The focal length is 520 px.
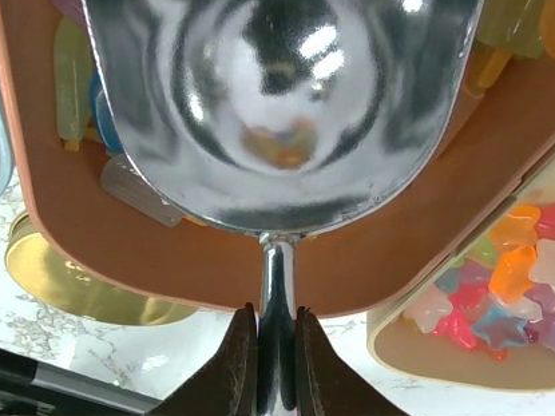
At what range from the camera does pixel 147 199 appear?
0.157 meters

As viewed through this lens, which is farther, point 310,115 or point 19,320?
point 19,320

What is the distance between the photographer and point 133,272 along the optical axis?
0.155 meters

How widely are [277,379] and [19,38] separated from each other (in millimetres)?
86

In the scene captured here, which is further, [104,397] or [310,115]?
[104,397]

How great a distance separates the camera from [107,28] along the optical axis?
0.089 m

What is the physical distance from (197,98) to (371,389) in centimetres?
6.0

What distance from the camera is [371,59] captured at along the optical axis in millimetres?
92

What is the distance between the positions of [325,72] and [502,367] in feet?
0.541

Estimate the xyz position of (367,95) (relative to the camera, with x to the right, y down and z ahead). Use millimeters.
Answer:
(16, -20, 95)

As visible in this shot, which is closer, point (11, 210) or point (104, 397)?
point (11, 210)

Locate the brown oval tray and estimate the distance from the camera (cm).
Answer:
(396, 264), 14.8 cm

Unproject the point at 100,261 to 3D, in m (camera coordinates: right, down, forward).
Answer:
(-0.050, 0.015, 0.149)

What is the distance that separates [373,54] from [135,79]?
4.1 centimetres

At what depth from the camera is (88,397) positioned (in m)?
0.398

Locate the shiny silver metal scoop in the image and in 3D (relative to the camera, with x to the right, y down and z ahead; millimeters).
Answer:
(276, 76), at (0, -23, 93)

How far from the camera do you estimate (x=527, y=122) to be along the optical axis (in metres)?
0.106

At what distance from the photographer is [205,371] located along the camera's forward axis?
0.099m

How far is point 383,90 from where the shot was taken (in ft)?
0.310
